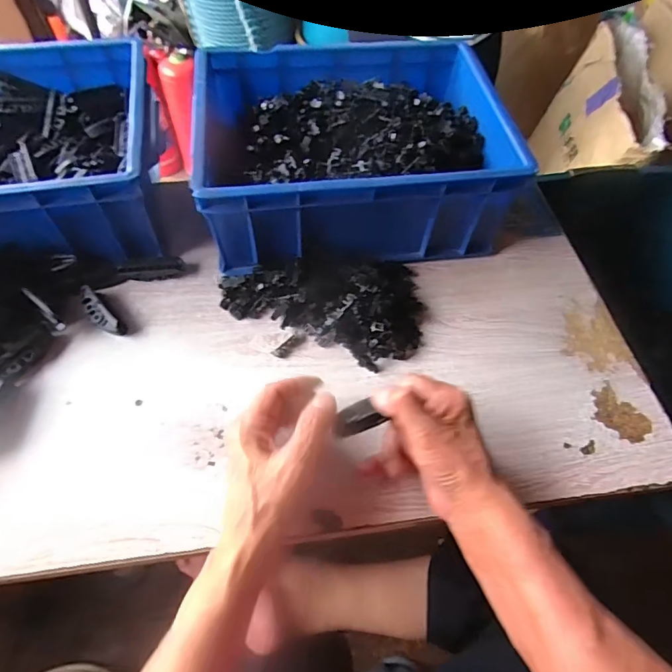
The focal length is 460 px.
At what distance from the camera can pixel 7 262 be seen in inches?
18.36

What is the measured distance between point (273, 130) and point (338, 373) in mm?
297

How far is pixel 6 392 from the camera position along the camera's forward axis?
0.426 meters

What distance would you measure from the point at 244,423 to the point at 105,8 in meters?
1.694

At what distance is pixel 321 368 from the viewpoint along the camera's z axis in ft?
1.528

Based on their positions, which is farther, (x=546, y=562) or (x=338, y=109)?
(x=338, y=109)

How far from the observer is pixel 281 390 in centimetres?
36.8

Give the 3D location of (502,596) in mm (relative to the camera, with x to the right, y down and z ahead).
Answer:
(114, 178, 312)

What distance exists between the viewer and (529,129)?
1341 millimetres

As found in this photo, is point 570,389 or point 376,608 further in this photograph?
point 376,608

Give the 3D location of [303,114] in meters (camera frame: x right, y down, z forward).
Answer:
(-0.040, -0.269, 0.553)

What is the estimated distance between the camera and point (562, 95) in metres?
1.235

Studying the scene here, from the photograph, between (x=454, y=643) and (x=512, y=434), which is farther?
(x=454, y=643)

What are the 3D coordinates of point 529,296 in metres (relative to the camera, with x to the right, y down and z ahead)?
(0.223, -0.045, 0.523)

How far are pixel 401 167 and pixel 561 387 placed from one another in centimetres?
28.1

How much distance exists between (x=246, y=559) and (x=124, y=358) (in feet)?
0.833

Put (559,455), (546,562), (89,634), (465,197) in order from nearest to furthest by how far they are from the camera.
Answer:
(546,562) → (559,455) → (465,197) → (89,634)

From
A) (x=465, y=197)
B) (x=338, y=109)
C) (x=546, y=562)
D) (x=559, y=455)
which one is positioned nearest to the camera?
(x=546, y=562)

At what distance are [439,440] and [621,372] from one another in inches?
10.54

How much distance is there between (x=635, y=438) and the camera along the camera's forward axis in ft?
1.427

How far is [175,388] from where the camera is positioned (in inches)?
17.72

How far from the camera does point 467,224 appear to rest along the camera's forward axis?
0.505 metres

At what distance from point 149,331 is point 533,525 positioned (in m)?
0.398
